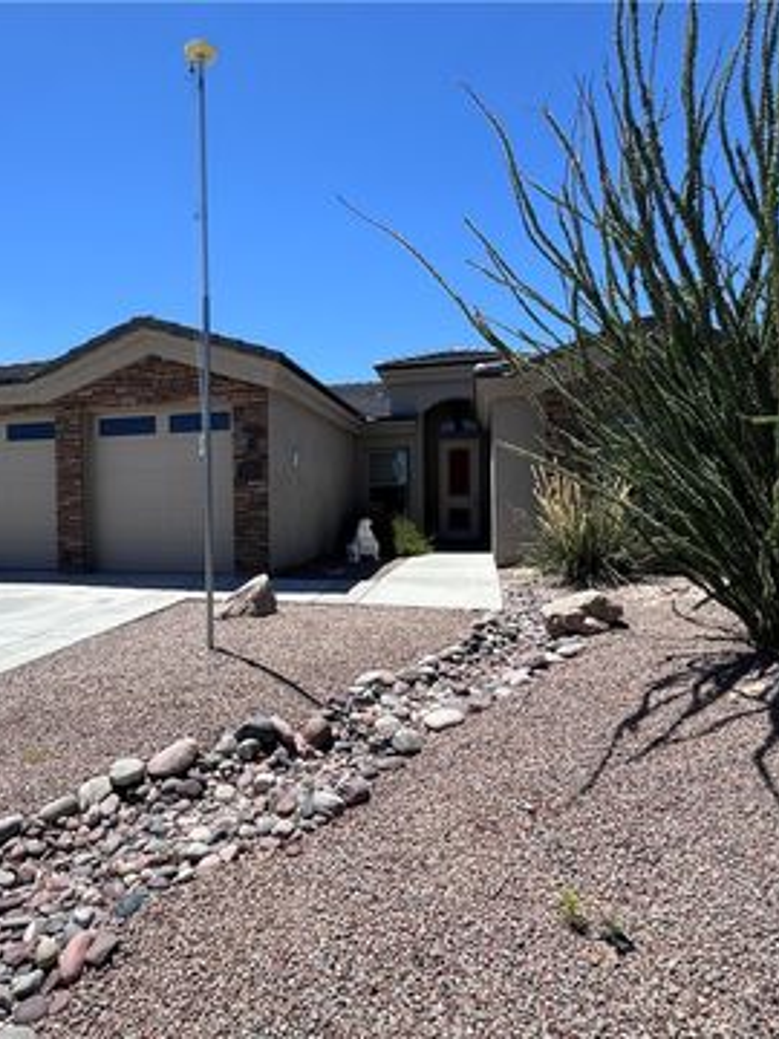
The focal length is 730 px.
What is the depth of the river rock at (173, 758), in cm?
393.9
